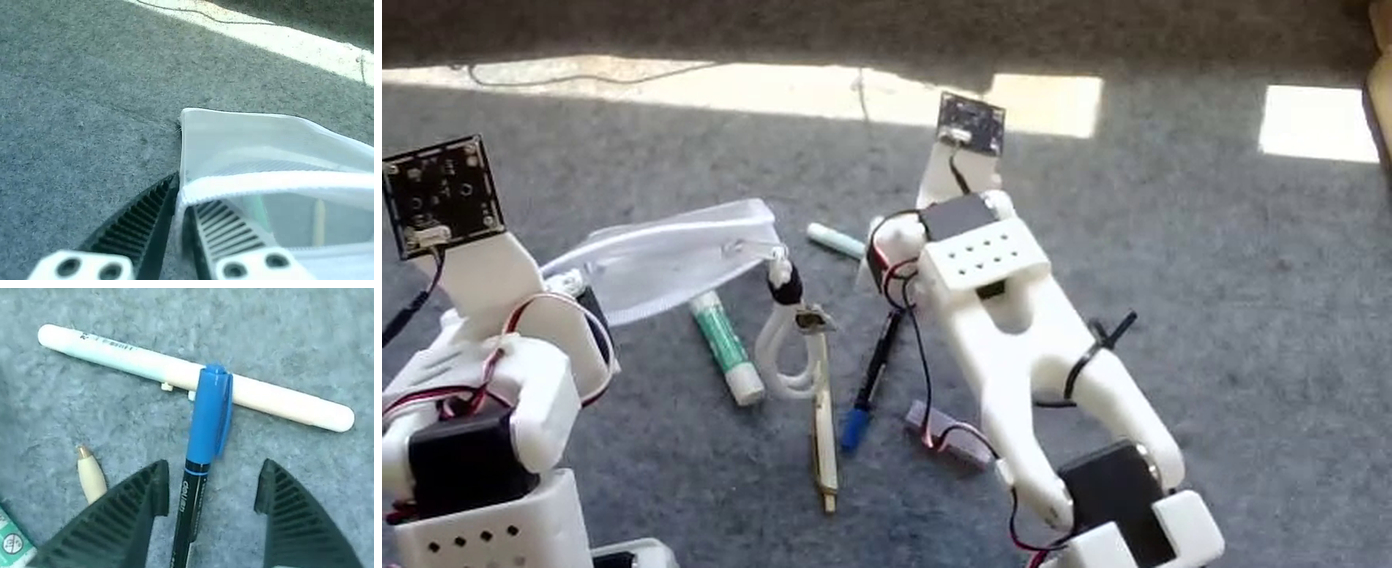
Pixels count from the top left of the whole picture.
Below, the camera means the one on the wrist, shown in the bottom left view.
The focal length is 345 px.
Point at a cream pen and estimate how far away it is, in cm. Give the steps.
Position in the image: (90, 476)
Edges: (79, 476), (101, 470)
Apparent span = sqrt((101 - 79)^2 + (476 - 470)^2) = 23 px
Real span ≈ 1.0 cm
Depth = focal length * real span / apparent span = 345 * 1.0 / 23 = 15.0 cm
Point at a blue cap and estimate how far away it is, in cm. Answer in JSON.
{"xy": [210, 415], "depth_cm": 13.8}
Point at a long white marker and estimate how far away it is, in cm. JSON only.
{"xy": [124, 360], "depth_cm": 15.3}
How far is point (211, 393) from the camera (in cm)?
13.6
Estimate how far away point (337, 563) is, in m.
0.080
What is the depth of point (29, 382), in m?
0.172
